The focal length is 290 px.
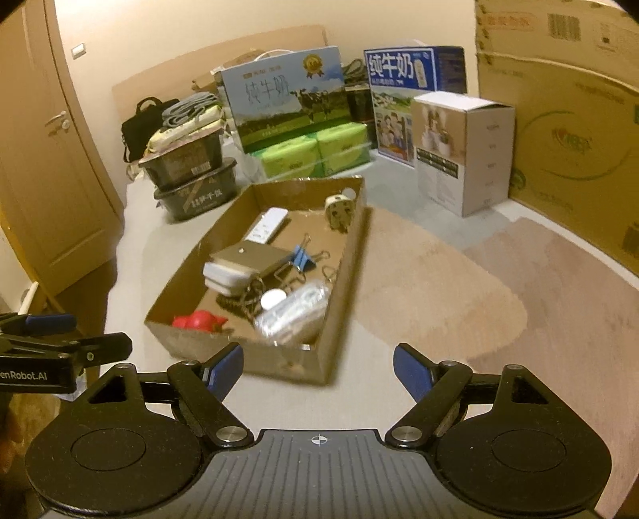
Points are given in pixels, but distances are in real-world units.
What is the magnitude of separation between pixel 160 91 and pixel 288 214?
1.346 meters

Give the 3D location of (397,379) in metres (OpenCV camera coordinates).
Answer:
(0.076, 0.101, 0.272)

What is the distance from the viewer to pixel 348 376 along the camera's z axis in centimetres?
28.6

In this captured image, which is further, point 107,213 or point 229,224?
point 107,213

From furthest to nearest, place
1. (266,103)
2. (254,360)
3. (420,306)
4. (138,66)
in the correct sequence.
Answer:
(138,66) → (266,103) → (420,306) → (254,360)

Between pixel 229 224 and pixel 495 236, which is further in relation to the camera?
pixel 229 224

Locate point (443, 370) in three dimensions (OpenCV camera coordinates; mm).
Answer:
(41, 31, 88)

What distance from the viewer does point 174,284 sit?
354mm

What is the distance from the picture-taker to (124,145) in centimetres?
122.8

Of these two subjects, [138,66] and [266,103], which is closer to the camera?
[266,103]

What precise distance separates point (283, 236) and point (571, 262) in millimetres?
467

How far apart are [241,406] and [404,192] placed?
0.462 metres

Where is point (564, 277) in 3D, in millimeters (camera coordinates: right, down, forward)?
(340, 2, 311)

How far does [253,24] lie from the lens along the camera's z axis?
1.259 meters

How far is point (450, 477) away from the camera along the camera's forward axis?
42 millimetres

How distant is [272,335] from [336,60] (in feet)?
2.028

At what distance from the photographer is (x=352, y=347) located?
1.024ft

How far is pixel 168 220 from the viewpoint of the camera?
2.158 ft

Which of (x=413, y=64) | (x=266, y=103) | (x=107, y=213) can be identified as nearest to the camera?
(x=413, y=64)

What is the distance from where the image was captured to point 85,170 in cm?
124.8

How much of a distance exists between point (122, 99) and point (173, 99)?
30.7cm

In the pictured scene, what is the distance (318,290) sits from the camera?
0.988 ft

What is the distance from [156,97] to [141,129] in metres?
0.209
